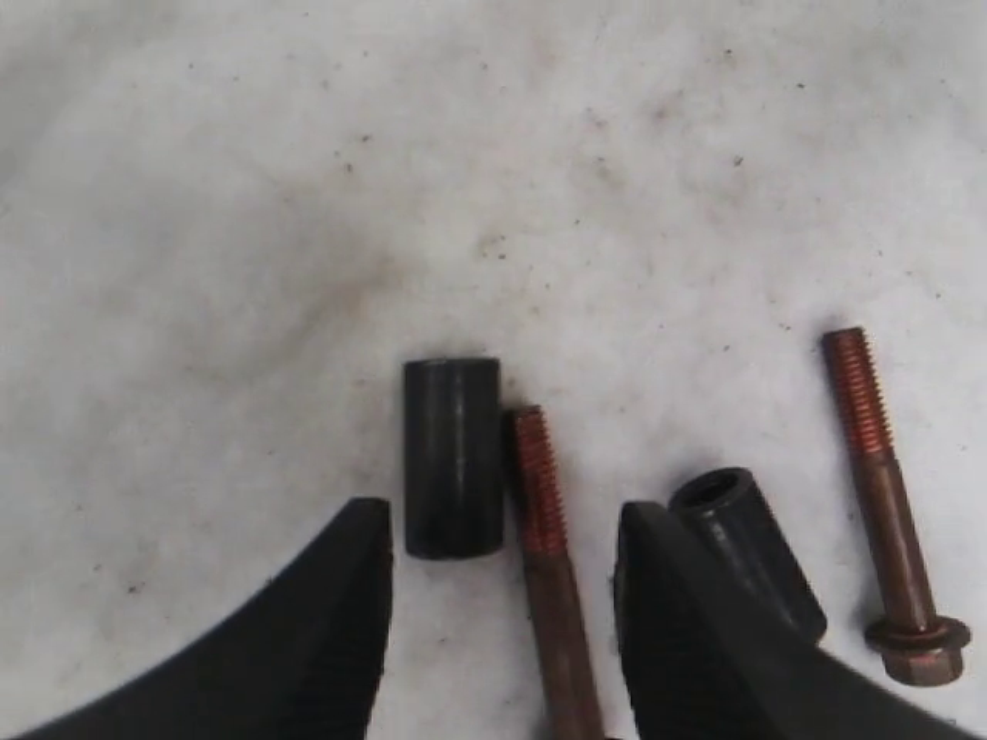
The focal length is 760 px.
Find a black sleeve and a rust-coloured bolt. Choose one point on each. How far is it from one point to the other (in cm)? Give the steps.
Black sleeve: at (451, 457), depth ≈ 12.9 cm
Rust-coloured bolt: at (543, 557), depth ≈ 13.9 cm
Gap across the image ≈ 2.6 cm
Depth gap = 13.9 − 12.9 = 1.0 cm
Total distance = √(gap across the image² + depth gap²) = √(2.6² + 1.0²) = 2.8 cm
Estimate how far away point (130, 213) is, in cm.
13.0
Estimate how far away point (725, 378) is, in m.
0.16
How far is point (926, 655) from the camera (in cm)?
15.4
